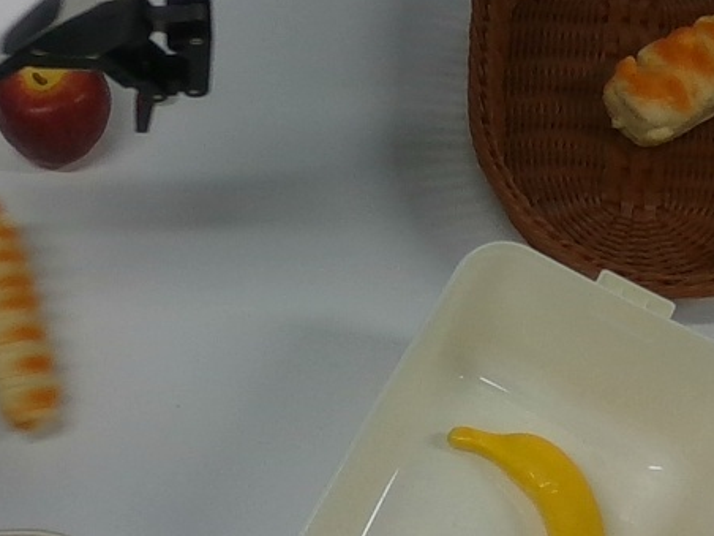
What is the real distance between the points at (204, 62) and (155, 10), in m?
0.037
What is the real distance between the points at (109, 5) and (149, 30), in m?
0.068
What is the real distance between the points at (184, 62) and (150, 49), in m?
0.033
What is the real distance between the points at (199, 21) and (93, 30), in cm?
7.1
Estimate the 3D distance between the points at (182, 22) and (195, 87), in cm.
4.9
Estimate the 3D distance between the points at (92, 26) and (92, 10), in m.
0.013
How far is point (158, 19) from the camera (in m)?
0.676
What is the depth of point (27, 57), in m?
0.672
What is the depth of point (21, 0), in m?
0.551
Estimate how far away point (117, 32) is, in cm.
63.6
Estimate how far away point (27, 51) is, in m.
0.668
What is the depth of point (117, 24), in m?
0.628
